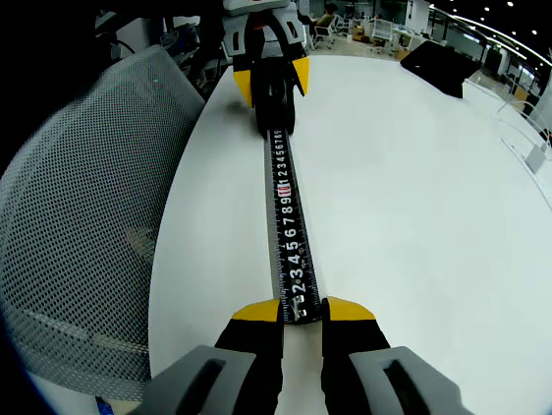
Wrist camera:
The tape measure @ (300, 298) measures 0.023 m across.
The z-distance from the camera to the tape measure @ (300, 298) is 0.114 m.
